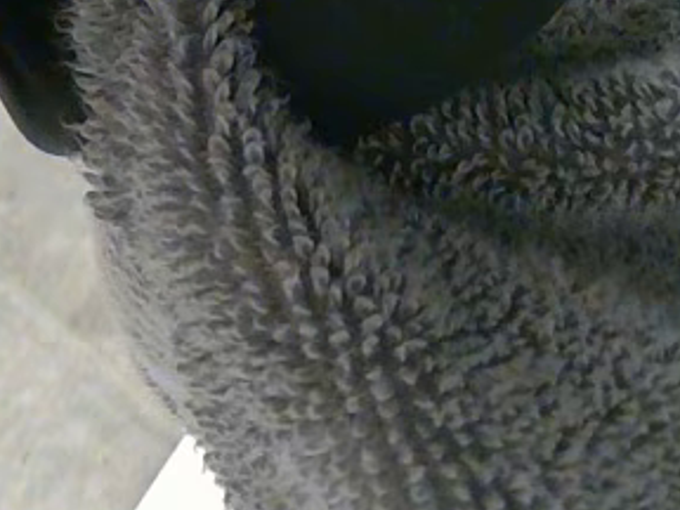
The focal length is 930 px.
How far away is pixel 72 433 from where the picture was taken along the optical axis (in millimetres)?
650

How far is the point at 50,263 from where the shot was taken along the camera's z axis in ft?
2.14

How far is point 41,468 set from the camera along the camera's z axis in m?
0.64

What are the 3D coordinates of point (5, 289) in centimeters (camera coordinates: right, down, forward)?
(-23.5, 2.6, 63.3)

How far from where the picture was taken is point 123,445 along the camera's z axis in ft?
2.20

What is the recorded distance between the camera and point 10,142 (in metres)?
0.65

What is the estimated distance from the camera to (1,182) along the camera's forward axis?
638 mm

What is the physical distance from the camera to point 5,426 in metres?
0.62

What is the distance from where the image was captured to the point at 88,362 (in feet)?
2.17

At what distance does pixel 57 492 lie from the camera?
25.21 inches
